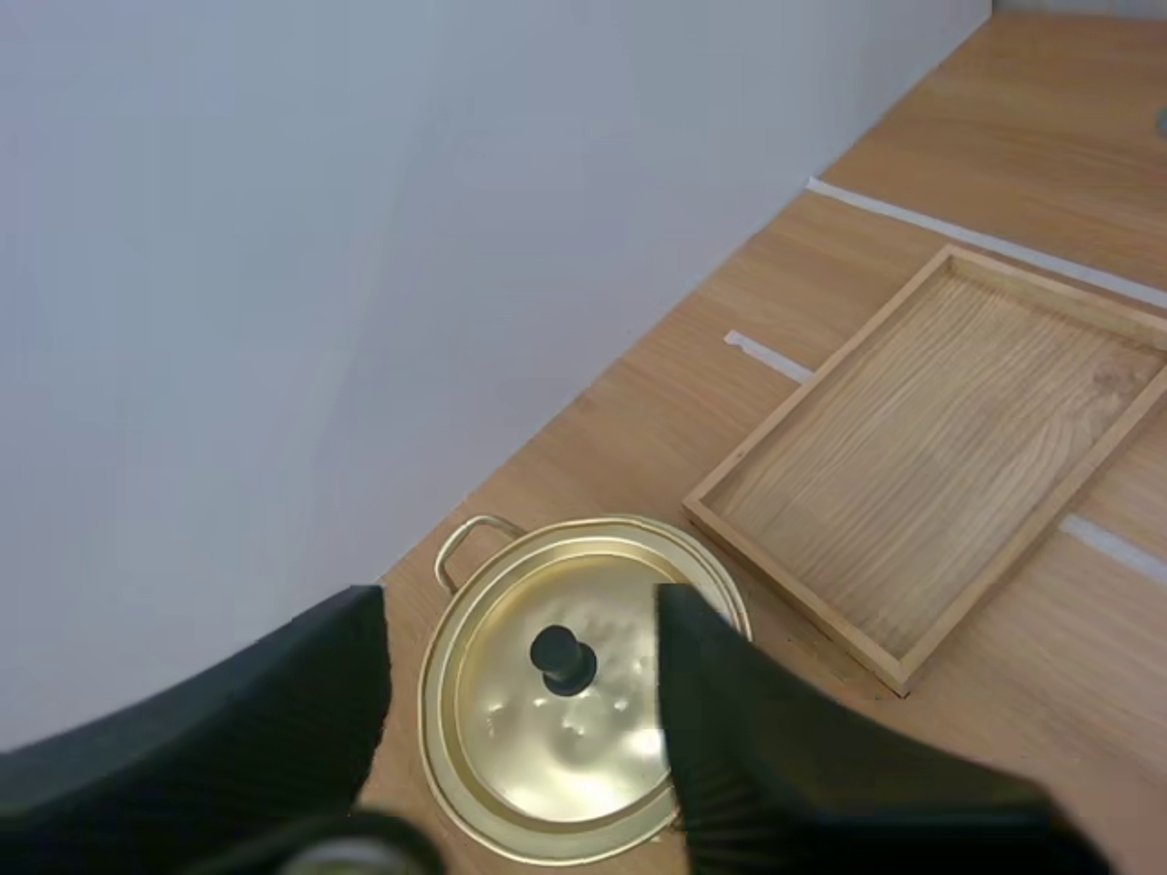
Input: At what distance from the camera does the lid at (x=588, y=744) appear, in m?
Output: 0.323
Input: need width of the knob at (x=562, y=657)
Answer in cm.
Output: 2.3
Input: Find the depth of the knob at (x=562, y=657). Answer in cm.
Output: 32.5
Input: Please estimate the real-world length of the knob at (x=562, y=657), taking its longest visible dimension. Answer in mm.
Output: 34
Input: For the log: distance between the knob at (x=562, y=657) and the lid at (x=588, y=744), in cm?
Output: 4.1
